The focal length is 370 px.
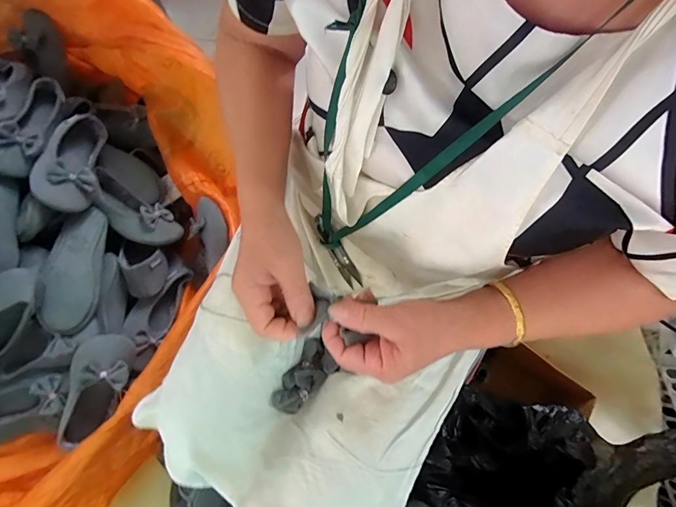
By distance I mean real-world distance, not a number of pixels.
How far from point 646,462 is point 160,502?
37.72 inches

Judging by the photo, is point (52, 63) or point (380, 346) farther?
point (52, 63)

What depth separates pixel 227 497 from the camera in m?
0.431

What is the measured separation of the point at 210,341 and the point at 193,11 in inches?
42.48

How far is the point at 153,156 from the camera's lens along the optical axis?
35.65 inches

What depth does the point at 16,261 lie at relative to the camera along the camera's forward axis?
2.244 feet

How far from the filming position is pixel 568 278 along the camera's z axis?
336 millimetres

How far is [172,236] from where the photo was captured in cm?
78.8

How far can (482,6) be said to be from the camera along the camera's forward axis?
175mm

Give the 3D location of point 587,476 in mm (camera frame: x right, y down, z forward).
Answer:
(407, 365, 606)

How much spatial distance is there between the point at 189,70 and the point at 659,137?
2.917 feet

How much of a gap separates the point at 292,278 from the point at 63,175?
0.621 meters

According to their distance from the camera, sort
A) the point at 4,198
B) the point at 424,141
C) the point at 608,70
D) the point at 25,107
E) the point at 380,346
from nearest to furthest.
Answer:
the point at 608,70
the point at 424,141
the point at 380,346
the point at 4,198
the point at 25,107

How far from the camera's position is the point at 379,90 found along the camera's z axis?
0.749ft

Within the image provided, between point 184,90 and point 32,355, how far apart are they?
2.070 ft

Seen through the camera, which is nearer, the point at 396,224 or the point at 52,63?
the point at 396,224

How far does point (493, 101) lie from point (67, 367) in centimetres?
83.8

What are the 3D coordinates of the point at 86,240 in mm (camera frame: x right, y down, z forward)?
(-493, -25, 728)

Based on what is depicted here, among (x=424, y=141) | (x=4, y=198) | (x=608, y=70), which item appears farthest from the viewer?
(x=4, y=198)

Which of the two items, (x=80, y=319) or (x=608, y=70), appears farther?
(x=80, y=319)

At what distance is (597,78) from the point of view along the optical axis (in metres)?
0.169

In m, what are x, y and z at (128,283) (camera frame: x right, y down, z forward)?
(-0.415, 0.059, 0.735)

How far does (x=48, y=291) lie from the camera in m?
0.678
